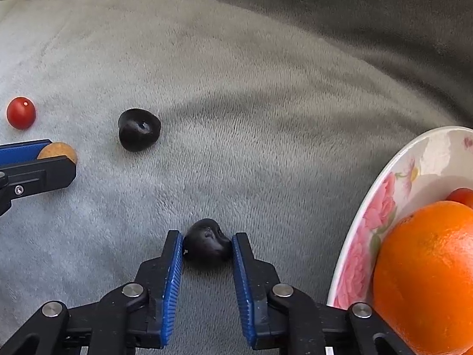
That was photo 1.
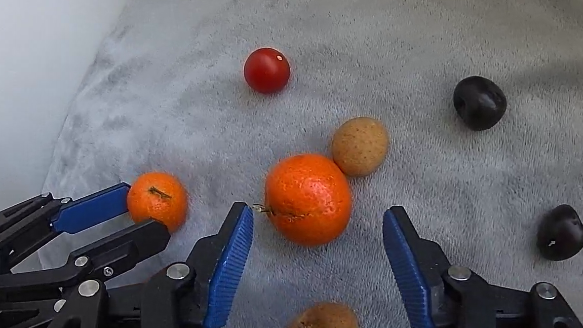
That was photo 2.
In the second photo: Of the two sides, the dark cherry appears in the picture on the right.
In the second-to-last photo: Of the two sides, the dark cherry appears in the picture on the left.
